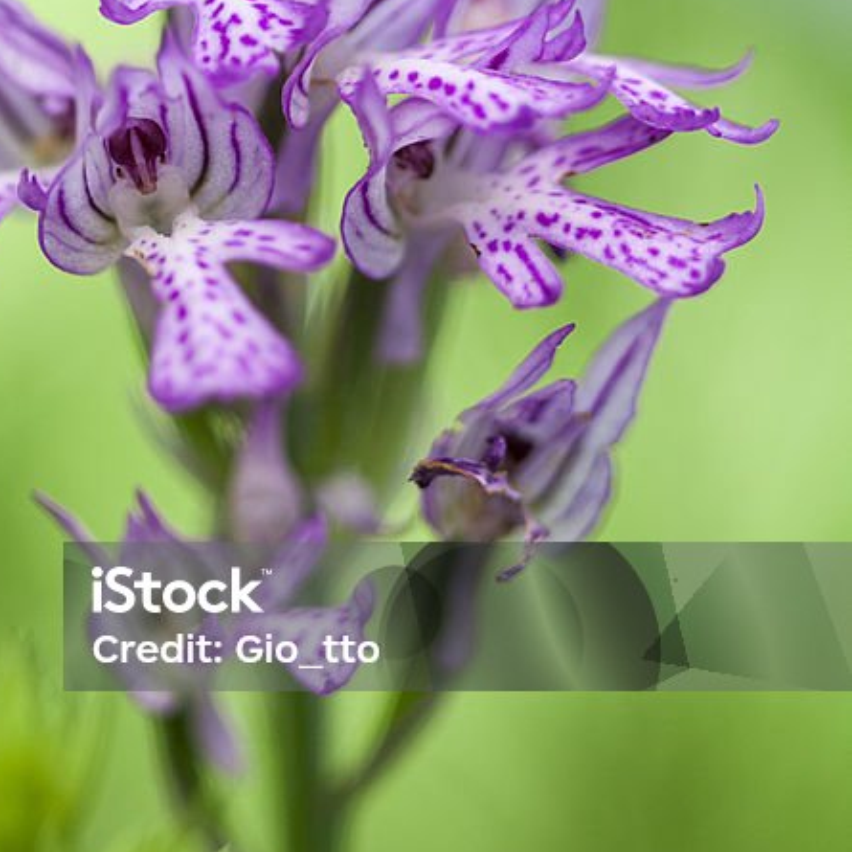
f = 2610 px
Question: Estimate the real-world distance between the orchid inflorescence at (257, 104) and the individual orchid floret at (523, 207). Give it in m.
Answer: 0.010

Question: How far is the individual orchid floret at (523, 207) from me, looking through this camera? Give it in m.
Answer: 0.093

